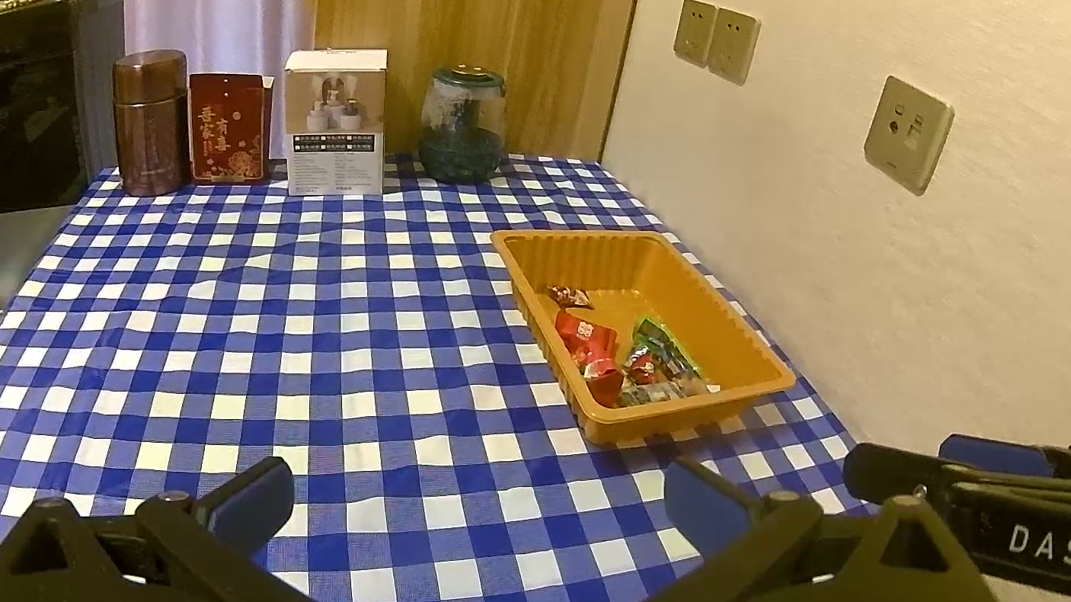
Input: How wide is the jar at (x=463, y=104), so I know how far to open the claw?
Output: Around 0.121 m, I'd say.
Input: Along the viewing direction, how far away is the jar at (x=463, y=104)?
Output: Somewhere near 0.759 m.
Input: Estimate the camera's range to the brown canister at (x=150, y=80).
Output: I'd estimate 0.620 m.
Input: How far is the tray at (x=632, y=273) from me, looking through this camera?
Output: Roughly 0.647 m from the viewpoint.
